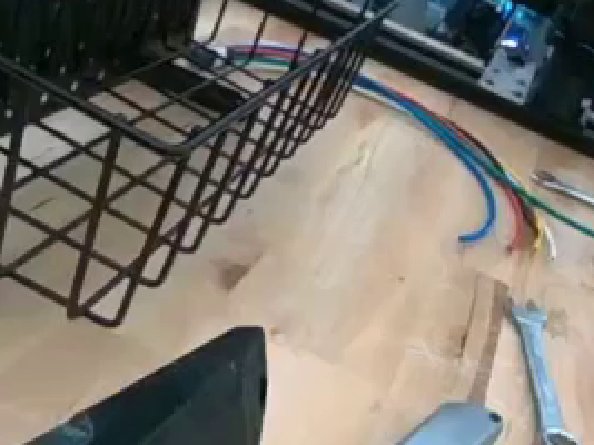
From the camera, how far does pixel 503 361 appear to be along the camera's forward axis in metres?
0.361

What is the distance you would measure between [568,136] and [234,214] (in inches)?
16.83

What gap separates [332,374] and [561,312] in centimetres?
17.7

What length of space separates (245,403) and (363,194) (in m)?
0.380

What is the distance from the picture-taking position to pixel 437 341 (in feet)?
1.185

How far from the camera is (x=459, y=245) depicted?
45.2cm

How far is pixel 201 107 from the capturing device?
49.5 centimetres

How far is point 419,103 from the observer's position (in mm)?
658

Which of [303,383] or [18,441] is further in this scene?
[303,383]

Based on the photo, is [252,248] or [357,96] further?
[357,96]

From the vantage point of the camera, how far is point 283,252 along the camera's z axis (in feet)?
1.279

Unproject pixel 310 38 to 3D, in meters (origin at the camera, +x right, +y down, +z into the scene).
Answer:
(0.015, -0.180, 0.716)

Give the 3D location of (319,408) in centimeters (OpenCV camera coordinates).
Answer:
(1.0, 7.7, 29.9)

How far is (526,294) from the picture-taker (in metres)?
0.426

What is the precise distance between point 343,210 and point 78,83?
6.47 inches

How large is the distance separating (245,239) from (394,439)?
142 mm

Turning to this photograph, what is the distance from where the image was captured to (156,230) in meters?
0.286

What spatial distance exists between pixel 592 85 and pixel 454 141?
19.1 cm

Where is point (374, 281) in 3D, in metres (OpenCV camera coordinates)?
(0.043, 0.032, 0.391)

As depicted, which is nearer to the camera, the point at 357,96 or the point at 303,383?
the point at 303,383

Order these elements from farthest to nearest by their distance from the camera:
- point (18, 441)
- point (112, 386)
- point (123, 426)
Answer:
1. point (112, 386)
2. point (18, 441)
3. point (123, 426)

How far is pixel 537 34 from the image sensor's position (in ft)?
2.467

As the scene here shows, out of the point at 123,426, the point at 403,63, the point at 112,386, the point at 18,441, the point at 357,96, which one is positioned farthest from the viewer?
the point at 403,63
